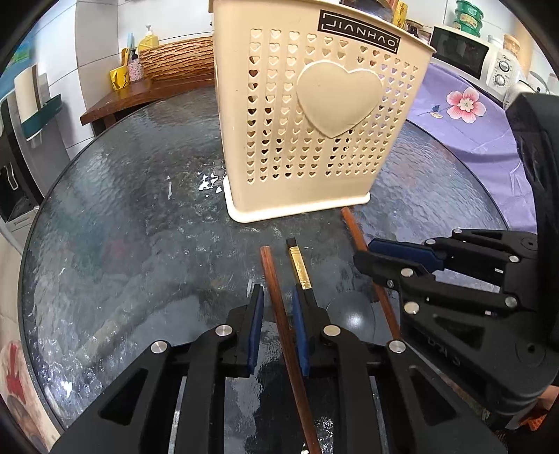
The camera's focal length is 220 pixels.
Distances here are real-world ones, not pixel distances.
Query: Next, the distance between pixel (154, 72) and pixel (293, 278).
Result: 0.770 m
Query: what is distance of pixel (367, 348) to the camera
Result: 0.068 m
Query: How far back from the lens is pixel (281, 197)?
Result: 0.161 m
Query: I'd like to know how much farther pixel (298, 226) is than pixel (293, 278) from where the camera is.
Result: 0.028 m
Query: Pixel (431, 89) and pixel (392, 170): which is further from the camera?
Result: pixel (431, 89)
Query: Along the viewing direction, how far away is pixel (154, 72)?
Result: 0.459 m
